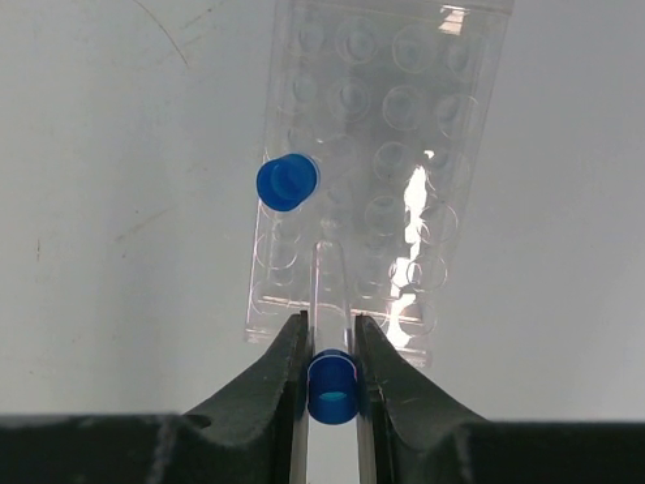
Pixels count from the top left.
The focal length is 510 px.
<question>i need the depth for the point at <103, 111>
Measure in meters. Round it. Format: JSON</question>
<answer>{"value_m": 0.22}</answer>
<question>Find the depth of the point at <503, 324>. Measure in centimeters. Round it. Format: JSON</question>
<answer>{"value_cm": 23}</answer>
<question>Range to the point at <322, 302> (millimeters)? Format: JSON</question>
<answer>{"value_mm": 223}</answer>
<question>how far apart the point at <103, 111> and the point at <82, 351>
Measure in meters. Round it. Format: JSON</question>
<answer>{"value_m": 0.11}</answer>
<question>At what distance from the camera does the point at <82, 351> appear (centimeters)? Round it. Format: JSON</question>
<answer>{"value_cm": 25}</answer>
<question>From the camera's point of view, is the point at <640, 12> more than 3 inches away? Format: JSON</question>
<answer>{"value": true}</answer>
